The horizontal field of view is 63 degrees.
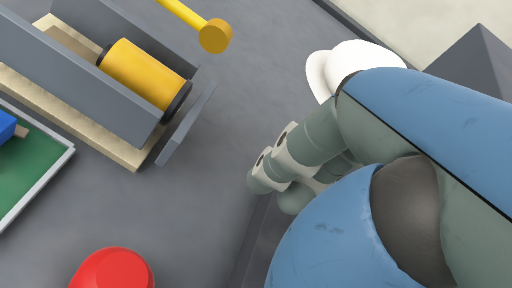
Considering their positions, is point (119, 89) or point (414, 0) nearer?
point (119, 89)

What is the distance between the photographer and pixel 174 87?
542 mm

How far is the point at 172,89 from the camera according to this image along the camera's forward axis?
0.540 m

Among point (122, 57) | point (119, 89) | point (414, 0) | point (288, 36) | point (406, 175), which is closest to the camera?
point (406, 175)

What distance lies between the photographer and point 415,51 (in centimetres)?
374.8

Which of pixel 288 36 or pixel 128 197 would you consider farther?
pixel 288 36

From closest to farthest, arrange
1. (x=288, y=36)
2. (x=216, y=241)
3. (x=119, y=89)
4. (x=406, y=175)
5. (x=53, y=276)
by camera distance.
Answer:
(x=406, y=175), (x=53, y=276), (x=119, y=89), (x=216, y=241), (x=288, y=36)

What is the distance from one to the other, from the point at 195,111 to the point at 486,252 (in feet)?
1.634

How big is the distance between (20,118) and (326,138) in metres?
0.437

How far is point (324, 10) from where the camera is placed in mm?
1218

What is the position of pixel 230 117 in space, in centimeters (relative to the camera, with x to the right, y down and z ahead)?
(-4.5, -4.6, 73.2)

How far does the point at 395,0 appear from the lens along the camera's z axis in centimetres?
352.1

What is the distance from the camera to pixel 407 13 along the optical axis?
3.561m

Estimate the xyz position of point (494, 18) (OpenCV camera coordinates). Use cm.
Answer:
(194.2, -102.2, 340.5)

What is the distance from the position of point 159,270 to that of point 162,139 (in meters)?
0.200

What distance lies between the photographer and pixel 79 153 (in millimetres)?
537

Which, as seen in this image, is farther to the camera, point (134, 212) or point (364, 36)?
point (364, 36)

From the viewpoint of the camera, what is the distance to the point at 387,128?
13.8cm

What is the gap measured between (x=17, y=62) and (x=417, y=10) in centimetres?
358.9

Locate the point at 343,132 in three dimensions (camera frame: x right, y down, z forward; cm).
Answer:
(3.6, -0.5, 17.4)

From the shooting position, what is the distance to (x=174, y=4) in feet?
1.553

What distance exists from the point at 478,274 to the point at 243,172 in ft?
1.935

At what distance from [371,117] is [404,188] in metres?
0.046
